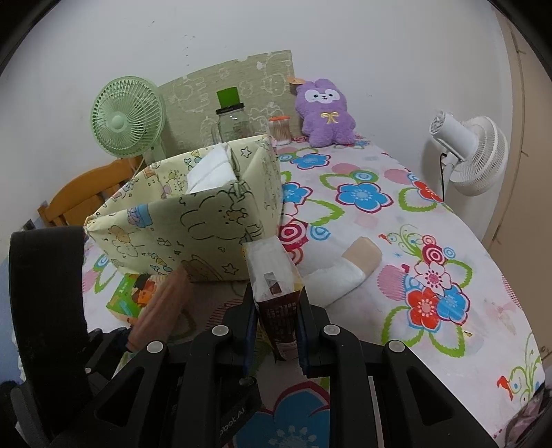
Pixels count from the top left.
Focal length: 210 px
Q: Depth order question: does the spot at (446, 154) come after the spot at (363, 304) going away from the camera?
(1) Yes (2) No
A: (1)
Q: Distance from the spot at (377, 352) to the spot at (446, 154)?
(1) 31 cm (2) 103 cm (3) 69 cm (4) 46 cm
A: (3)
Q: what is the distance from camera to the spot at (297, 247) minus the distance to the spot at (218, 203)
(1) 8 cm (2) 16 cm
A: (1)
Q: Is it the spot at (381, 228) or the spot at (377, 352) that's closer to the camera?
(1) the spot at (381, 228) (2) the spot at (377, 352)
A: (2)
